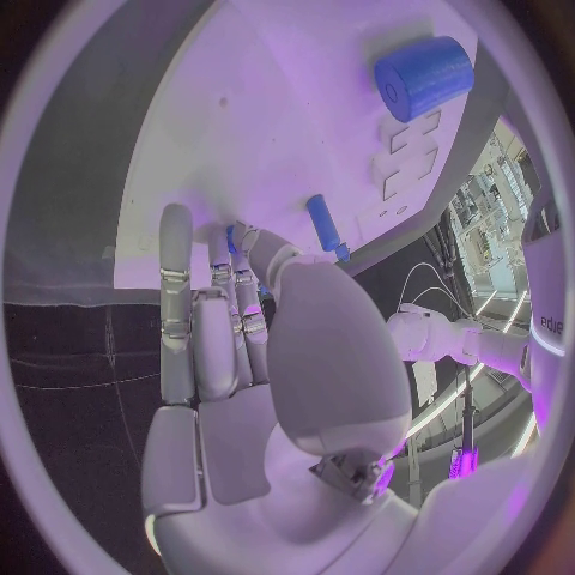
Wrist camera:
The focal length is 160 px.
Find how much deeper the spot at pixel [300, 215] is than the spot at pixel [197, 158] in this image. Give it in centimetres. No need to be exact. about 9 cm
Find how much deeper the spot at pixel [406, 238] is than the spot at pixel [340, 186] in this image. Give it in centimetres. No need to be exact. about 33 cm
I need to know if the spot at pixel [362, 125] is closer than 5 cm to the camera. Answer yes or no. no
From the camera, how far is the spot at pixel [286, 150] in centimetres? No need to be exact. about 9 cm
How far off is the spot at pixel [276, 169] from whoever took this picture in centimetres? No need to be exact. about 10 cm
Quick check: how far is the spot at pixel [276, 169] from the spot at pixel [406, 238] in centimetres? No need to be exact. about 59 cm
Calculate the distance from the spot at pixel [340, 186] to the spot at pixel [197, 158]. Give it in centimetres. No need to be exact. about 13 cm
